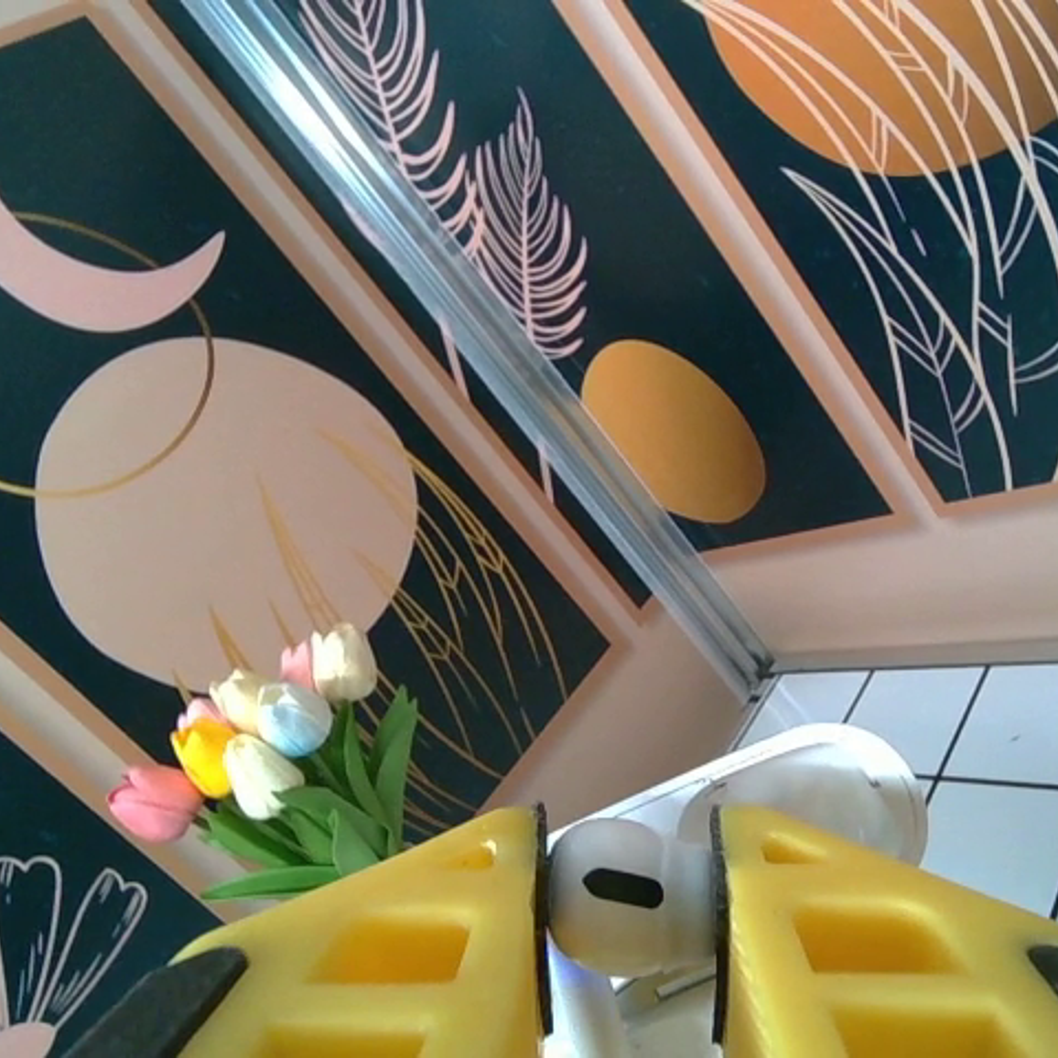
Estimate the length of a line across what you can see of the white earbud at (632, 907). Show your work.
True size ≈ 1.5 cm
Endpoints: (632, 823), (632, 977)
Apparent size = 977 - 823 = 154 px
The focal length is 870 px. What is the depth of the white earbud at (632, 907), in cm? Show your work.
Depth = focal length × true size / apparent size = 870 × 1.5 / 154 = 8.5 cm
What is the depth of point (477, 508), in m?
0.717
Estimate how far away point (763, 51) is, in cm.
45.7
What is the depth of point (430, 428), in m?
0.703
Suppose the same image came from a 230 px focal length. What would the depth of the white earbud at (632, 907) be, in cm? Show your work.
Depth = focal length × true size / apparent size = 230 × 1.5 / 154 = 2.2 cm
